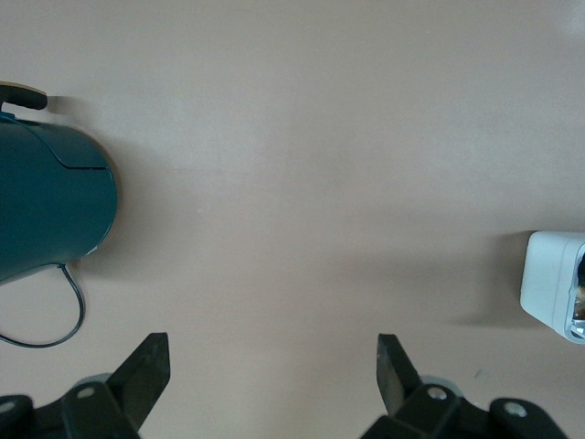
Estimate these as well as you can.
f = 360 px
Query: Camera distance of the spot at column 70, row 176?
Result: Roughly 48.6 cm
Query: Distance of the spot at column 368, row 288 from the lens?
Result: Roughly 61.3 cm
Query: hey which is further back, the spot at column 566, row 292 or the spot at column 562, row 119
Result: The spot at column 562, row 119
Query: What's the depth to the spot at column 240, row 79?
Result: Roughly 56.9 cm
